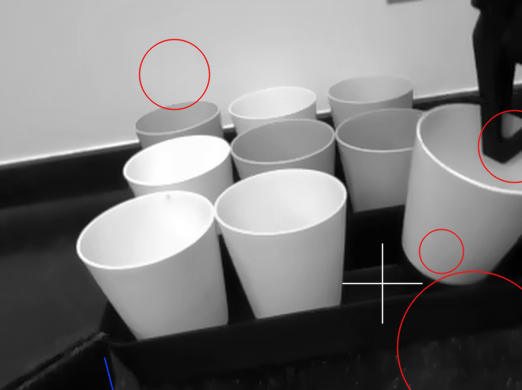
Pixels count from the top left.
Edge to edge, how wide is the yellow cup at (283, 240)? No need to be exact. Approx. 7 centimetres
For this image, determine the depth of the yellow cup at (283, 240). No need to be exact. Approx. 25 centimetres
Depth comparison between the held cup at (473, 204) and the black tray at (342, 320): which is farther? The black tray
